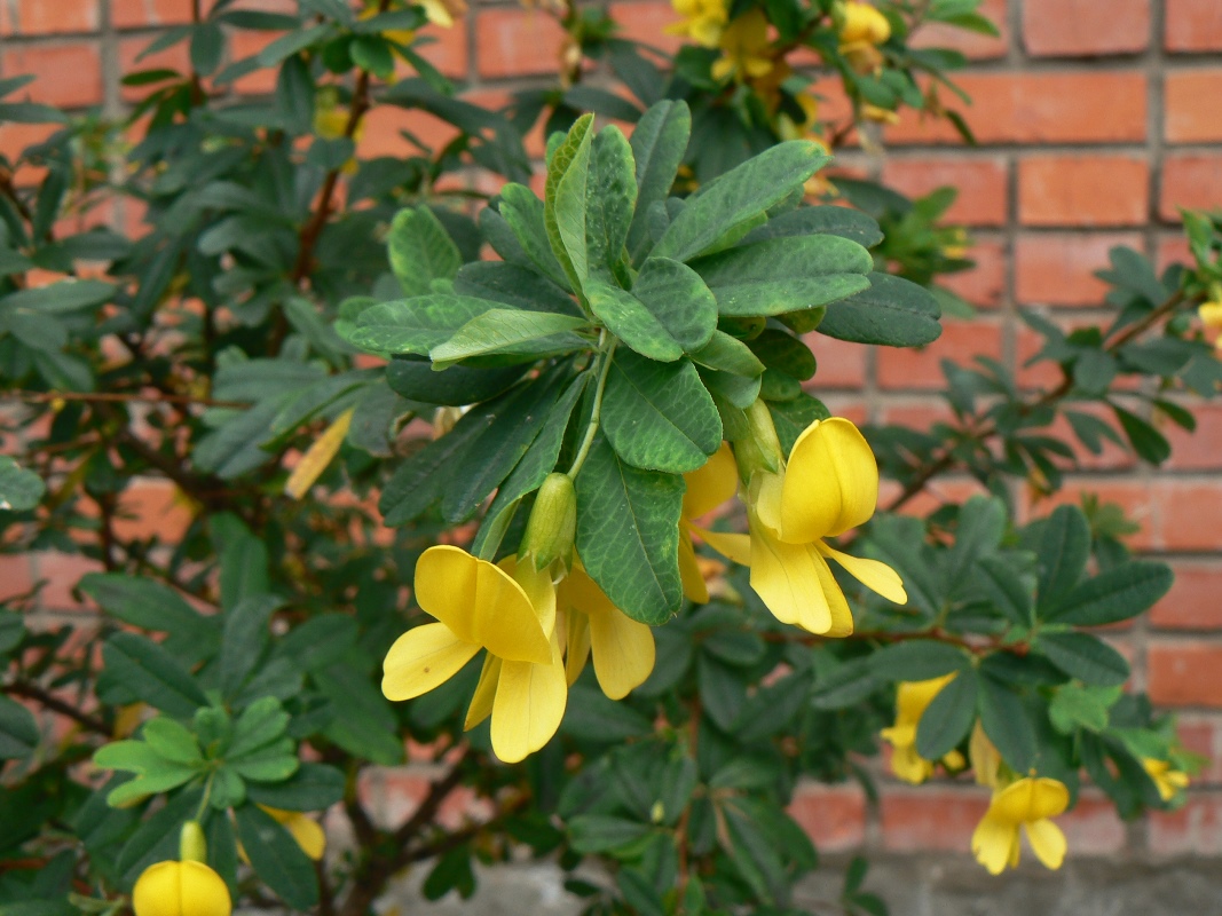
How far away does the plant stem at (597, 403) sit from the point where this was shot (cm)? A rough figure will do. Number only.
19
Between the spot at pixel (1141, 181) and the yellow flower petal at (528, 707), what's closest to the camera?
yellow flower petal at (528, 707)
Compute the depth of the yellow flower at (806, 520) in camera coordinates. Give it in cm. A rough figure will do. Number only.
18
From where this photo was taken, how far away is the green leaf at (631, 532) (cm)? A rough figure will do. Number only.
18
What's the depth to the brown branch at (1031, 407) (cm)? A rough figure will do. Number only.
37
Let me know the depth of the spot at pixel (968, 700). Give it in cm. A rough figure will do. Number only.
27
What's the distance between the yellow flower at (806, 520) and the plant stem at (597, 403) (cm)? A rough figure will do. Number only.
3
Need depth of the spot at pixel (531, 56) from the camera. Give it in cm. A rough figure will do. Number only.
53
